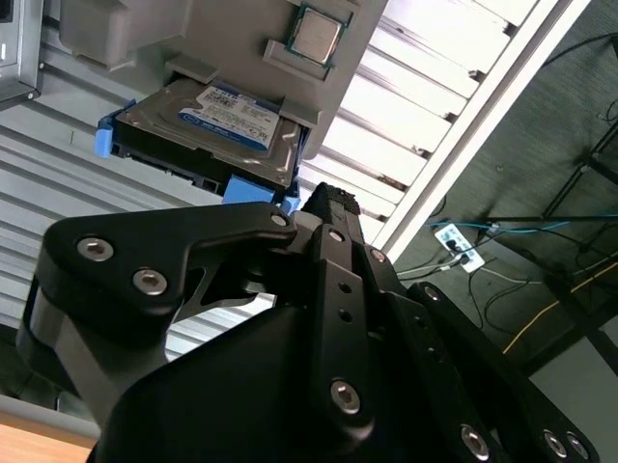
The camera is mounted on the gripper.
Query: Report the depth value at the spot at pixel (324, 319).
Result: around 79mm
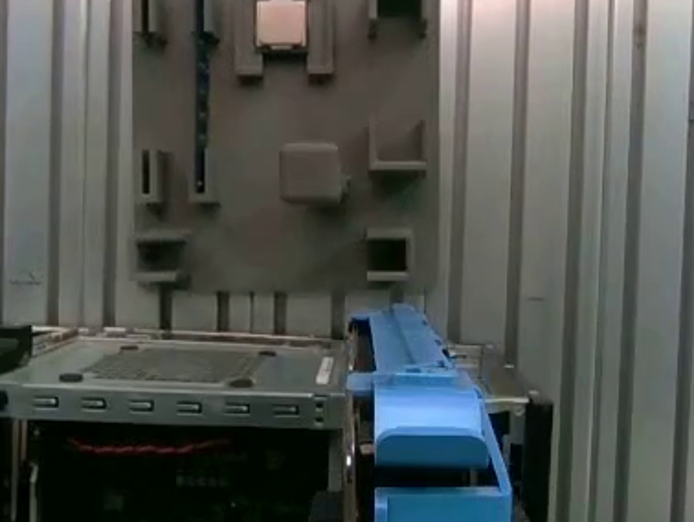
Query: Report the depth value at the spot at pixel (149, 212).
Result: around 494mm
